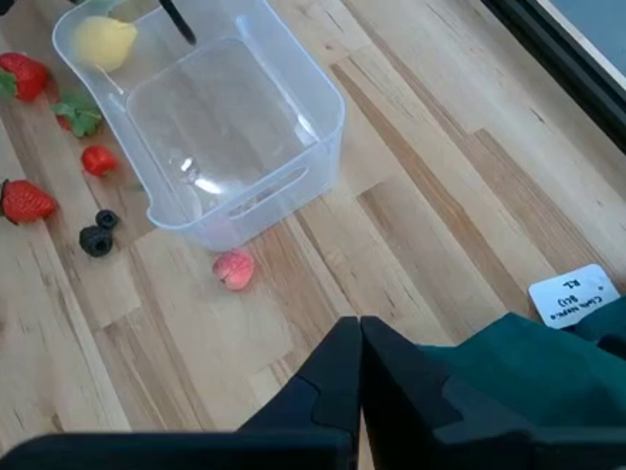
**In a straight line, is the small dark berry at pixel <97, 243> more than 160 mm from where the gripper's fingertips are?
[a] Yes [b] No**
a

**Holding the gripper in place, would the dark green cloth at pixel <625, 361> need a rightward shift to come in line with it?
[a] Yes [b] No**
b

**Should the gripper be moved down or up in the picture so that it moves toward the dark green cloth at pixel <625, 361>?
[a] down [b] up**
a

